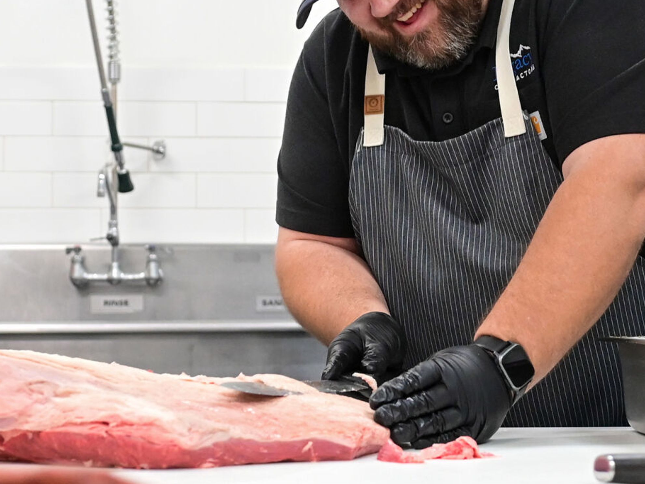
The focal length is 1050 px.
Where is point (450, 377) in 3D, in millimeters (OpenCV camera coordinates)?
(184, 194, 1495)

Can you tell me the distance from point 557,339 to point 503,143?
48 cm

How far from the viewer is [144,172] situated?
415 cm

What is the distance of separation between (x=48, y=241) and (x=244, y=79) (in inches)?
38.7

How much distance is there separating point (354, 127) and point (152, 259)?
6.14 ft

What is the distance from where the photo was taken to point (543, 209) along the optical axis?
1.94m

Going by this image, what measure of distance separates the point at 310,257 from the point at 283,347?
1.13m

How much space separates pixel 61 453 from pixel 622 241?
92cm

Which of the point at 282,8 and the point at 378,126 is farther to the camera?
the point at 282,8

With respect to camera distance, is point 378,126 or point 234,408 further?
point 378,126

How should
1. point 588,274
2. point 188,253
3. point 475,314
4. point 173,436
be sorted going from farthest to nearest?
point 188,253 → point 475,314 → point 588,274 → point 173,436

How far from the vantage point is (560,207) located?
171 centimetres

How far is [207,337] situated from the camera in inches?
132

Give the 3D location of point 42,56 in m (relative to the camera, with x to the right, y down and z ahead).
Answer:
(-1.08, -0.72, 4.15)

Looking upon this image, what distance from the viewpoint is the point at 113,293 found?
3960 millimetres

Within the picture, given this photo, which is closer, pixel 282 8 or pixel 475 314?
pixel 475 314

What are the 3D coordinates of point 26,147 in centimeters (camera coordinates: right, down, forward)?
(-114, -36, 415)

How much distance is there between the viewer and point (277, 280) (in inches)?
136

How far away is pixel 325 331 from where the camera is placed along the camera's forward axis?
7.16 ft

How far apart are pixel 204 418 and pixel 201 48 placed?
295 centimetres

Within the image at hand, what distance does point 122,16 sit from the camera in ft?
13.7

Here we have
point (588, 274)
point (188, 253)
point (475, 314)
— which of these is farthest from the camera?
point (188, 253)

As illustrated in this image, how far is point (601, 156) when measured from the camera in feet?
5.65
